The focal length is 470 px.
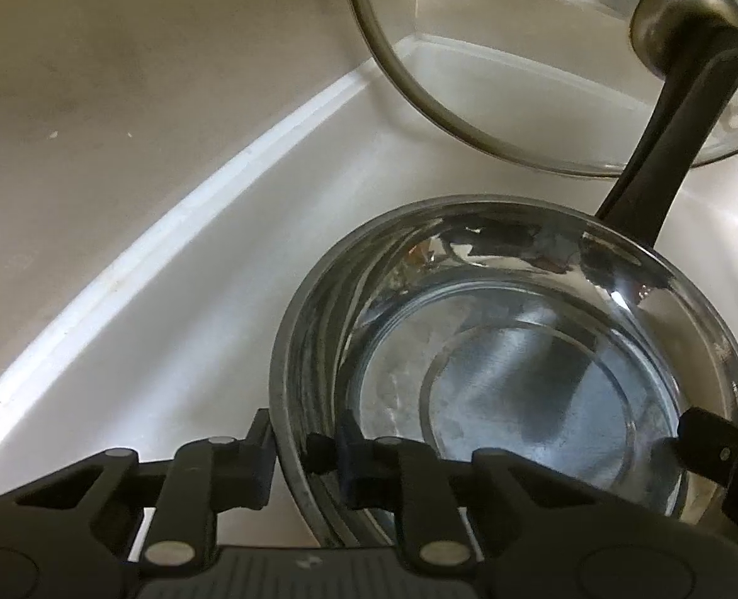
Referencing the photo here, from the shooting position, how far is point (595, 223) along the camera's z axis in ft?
0.691

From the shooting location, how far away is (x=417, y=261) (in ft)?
0.695

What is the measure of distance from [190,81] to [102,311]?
9.0cm

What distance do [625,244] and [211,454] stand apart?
20.5cm

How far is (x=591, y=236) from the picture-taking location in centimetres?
21.2

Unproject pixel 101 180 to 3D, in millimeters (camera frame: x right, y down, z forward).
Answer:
(-86, -39, 131)

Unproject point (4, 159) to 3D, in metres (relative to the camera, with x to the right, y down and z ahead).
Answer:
(-0.096, -0.039, 0.093)

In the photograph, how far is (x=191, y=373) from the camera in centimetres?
18.8

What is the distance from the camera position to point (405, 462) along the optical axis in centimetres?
9.1

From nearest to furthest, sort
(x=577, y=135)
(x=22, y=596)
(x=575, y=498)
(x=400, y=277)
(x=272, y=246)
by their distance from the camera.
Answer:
1. (x=22, y=596)
2. (x=575, y=498)
3. (x=400, y=277)
4. (x=272, y=246)
5. (x=577, y=135)

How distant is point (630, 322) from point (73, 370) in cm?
23.7

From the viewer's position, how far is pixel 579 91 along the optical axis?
320 millimetres

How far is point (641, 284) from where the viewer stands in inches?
7.88

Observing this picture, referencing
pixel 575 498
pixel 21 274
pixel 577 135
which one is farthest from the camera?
pixel 577 135

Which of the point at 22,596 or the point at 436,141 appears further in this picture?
the point at 436,141

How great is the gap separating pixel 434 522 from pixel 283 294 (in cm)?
16.9

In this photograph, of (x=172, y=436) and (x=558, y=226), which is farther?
(x=558, y=226)

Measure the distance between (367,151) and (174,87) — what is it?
0.573 ft

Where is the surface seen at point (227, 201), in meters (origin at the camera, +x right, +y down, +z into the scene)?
(-0.059, -0.041, 0.186)

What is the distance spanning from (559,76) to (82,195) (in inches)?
13.67

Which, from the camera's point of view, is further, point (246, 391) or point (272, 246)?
point (272, 246)

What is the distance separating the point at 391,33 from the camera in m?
0.304

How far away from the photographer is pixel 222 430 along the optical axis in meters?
0.175
